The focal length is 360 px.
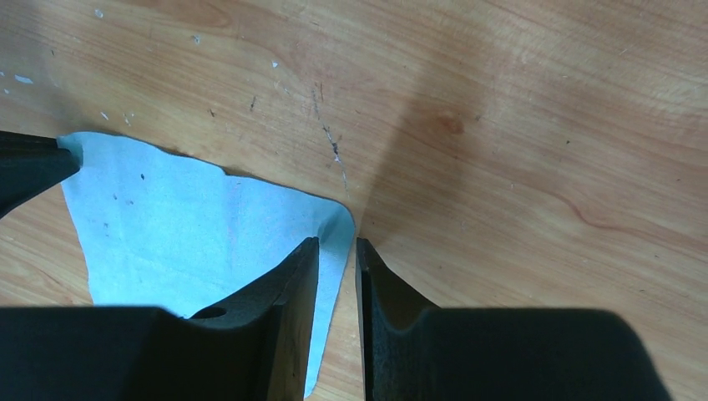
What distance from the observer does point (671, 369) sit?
0.145 m

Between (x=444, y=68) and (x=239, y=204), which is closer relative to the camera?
(x=444, y=68)

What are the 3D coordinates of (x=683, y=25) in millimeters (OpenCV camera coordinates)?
(88, -46, 95)

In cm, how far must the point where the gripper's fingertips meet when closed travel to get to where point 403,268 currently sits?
3.0

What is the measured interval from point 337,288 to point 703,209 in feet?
0.446

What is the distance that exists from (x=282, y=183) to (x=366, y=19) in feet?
0.226

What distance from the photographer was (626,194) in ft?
0.387

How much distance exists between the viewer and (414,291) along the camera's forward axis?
0.089m

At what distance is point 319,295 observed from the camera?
0.172 metres

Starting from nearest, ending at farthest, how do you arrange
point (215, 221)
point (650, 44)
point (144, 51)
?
point (650, 44)
point (144, 51)
point (215, 221)

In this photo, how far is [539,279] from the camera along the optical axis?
0.459 feet

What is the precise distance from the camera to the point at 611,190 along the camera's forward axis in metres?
0.118

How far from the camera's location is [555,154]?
117 mm

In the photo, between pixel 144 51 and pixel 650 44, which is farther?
pixel 144 51

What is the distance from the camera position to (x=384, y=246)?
0.149 meters

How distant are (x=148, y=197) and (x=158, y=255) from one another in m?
0.034

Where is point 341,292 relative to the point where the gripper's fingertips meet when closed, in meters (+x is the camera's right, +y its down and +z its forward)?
(0.002, 0.024, 0.018)

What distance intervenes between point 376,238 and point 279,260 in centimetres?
4.8

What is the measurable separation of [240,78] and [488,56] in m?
0.084

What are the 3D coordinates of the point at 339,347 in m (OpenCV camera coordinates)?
(-0.006, 0.076, 0.184)

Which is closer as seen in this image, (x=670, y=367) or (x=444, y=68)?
(x=444, y=68)

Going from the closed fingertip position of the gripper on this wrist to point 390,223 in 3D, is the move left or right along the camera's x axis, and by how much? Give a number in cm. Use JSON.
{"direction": "right", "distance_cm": 2.2}

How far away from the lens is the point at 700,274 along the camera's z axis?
0.409 feet

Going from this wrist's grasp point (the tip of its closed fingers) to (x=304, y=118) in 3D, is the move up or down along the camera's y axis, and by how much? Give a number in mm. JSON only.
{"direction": "up", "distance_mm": 49}

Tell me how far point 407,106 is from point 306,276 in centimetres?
6.5

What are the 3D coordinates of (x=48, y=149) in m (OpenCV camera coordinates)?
(-0.122, -0.020, 0.144)

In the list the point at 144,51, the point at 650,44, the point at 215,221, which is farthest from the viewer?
the point at 215,221
